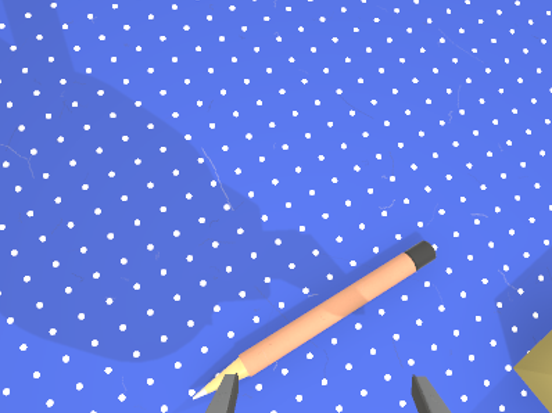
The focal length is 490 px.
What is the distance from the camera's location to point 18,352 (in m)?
0.203

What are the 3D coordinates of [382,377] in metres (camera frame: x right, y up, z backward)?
(0.046, -0.074, -0.210)

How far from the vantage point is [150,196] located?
220 mm

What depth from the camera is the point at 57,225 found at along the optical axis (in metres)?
0.215

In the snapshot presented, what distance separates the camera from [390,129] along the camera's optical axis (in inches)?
9.27

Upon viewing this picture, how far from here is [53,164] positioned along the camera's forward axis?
220 millimetres

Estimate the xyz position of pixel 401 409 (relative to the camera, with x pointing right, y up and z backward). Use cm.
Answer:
(5.4, -8.7, -20.8)

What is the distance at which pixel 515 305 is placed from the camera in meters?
0.221

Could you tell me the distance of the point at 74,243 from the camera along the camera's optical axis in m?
0.214

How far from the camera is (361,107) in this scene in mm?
237

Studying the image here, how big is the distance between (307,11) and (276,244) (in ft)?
0.386

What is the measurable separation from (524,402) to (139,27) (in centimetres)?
24.5
